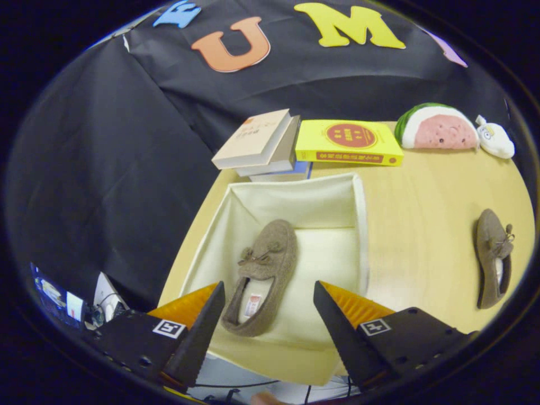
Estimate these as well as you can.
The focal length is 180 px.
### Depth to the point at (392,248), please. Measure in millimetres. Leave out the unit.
250

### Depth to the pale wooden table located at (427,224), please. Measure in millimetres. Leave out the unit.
242

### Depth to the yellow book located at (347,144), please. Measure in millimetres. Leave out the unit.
389

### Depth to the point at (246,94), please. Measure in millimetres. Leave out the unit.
651

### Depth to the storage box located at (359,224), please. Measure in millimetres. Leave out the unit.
156

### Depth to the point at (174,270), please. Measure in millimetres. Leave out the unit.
387

